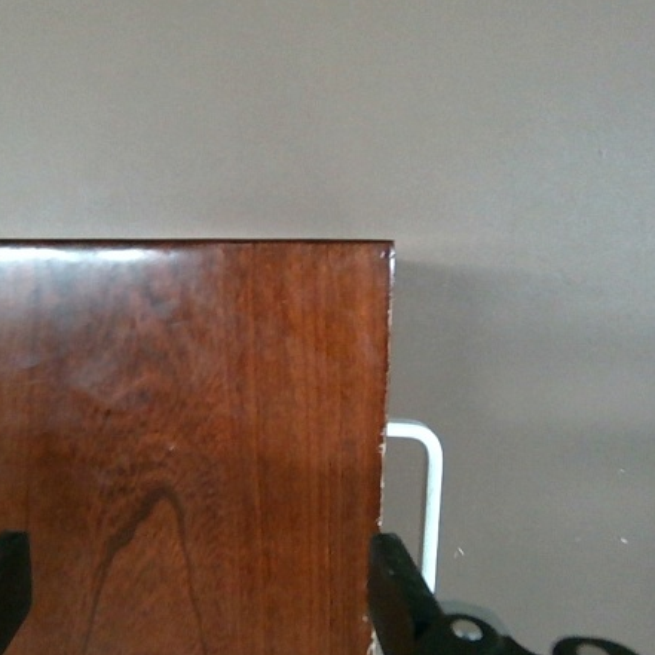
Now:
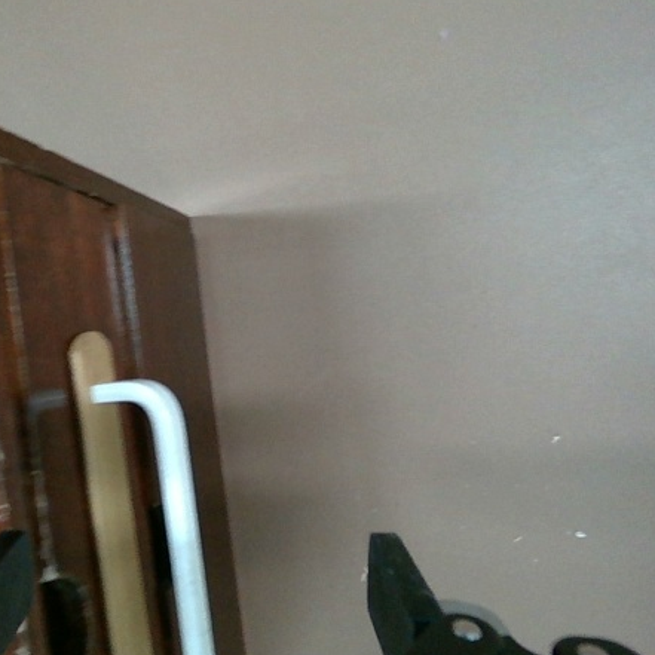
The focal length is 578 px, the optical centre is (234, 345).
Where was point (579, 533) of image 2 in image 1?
[615, 536]
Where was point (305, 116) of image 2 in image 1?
[471, 193]
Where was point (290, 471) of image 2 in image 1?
[407, 468]
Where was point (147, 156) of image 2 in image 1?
[330, 197]
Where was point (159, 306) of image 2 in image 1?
hidden
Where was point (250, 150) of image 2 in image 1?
[420, 210]
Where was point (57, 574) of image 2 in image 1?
hidden
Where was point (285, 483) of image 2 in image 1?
[401, 476]
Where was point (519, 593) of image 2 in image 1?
[563, 573]
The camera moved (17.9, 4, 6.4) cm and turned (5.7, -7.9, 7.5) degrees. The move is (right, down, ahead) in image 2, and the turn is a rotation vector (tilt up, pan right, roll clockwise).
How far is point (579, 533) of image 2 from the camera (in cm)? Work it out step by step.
Same point in image 1: (615, 536)
Lens distortion: small
Without the rotation = (615, 536) rotated by (-5.7, 7.9, -7.5) degrees = (790, 563)
Disparity in x = 790 - 579 = 211 px
Pixels from centre = 790 - 234 = 556 px
Depth = (focal length * move right - pixels from centre * move ahead) / disparity = (578 * 17.9 - 556 * 6.4) / 211 = (10346.2 - 3558.4) / 211 = 6787.8 / 211 = 32.2 cm
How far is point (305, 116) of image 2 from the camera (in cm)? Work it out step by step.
Same point in image 1: (471, 193)
Lens distortion: small
Without the rotation = (471, 193) rotated by (-5.7, 7.9, -7.5) degrees = (543, 209)
Disparity in x = 543 - 305 = 238 px
Pixels from centre = 543 - 234 = 309 px
Depth = (focal length * move right - pixels from centre * move ahead) / disparity = (578 * 17.9 - 309 * 6.4) / 238 = (10346.2 - 1977.6) / 238 = 8368.6 / 238 = 35.2 cm
